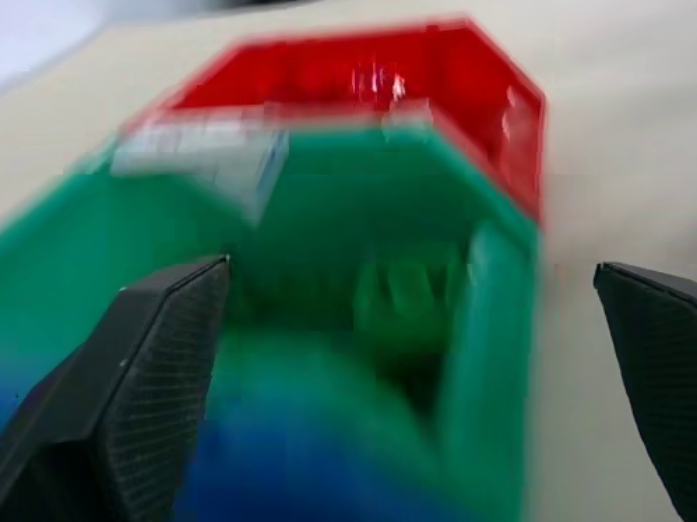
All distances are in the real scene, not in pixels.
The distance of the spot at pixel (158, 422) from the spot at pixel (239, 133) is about 0.15 m.
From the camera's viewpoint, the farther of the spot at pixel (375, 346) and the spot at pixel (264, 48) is the spot at pixel (264, 48).
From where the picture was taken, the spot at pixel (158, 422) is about 0.07 m away.
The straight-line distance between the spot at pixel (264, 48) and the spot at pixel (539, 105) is 0.16 m.
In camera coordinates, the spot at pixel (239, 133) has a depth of 0.20 m.
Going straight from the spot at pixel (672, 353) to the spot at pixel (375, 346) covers 0.12 m.
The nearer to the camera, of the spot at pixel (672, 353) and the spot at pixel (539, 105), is the spot at pixel (672, 353).
